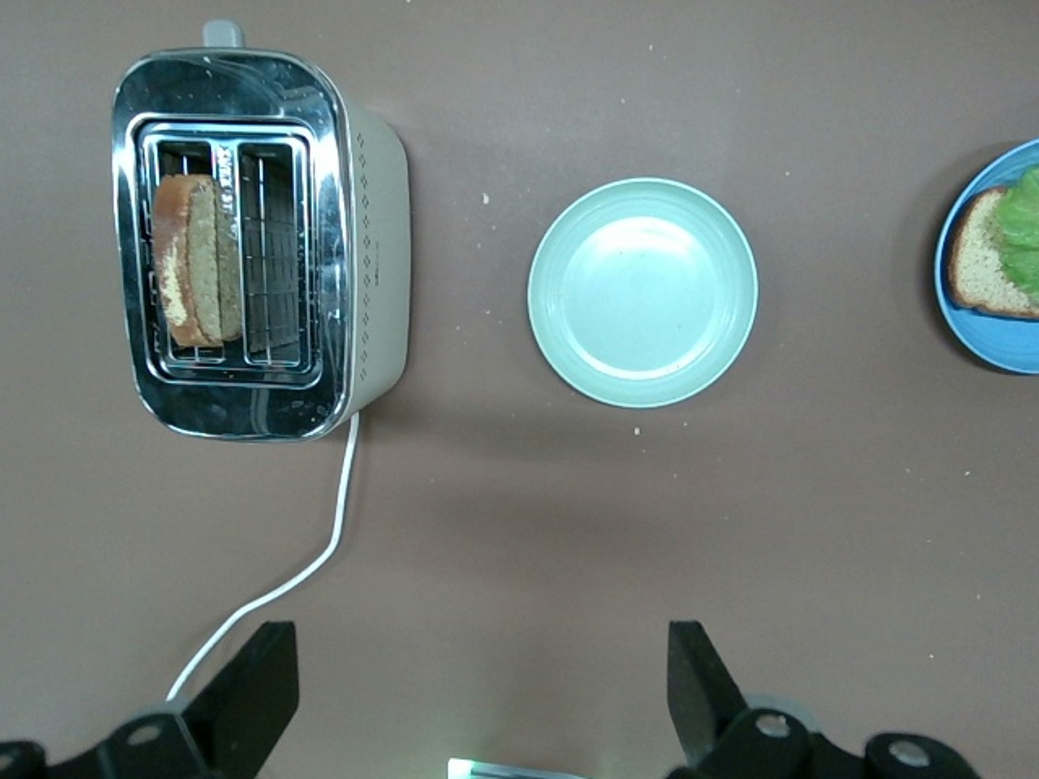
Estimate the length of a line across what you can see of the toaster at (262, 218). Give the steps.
Actual size ~ 24.3 cm
Edge pixels: (256, 51), (270, 438)
Apparent size = sqrt((270 - 256)**2 + (438 - 51)**2) = 387 px
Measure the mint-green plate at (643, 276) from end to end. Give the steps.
Actual size ~ 19.9 cm
Edge pixels: (528, 292), (757, 292)
Apparent size = 757 - 528 = 229 px
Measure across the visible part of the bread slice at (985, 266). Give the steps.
Actual size ~ 9.9 cm
Edge pixels: (968, 203), (998, 314)
Apparent size = sqrt((998 - 968)**2 + (314 - 203)**2) = 115 px
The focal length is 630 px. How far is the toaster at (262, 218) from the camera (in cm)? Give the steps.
Distance = focal length * actual size / apparent size = 630 * 24.3 / 387 = 39.6 cm
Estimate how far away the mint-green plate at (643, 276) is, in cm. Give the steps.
Distance = focal length * actual size / apparent size = 630 * 19.9 / 229 = 54.7 cm
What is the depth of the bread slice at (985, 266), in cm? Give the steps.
Distance = focal length * actual size / apparent size = 630 * 9.9 / 115 = 54.2 cm
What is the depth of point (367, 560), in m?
0.64
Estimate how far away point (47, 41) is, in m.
0.55
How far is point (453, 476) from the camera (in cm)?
61.4
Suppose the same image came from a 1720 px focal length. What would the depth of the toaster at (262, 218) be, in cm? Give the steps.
Distance = focal length * actual size / apparent size = 1720 * 24.3 / 387 = 108.0 cm
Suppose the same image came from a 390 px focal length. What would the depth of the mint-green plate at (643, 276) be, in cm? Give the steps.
Distance = focal length * actual size / apparent size = 390 * 19.9 / 229 = 33.9 cm
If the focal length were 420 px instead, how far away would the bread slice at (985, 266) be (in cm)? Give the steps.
Distance = focal length * actual size / apparent size = 420 * 9.9 / 115 = 36.2 cm
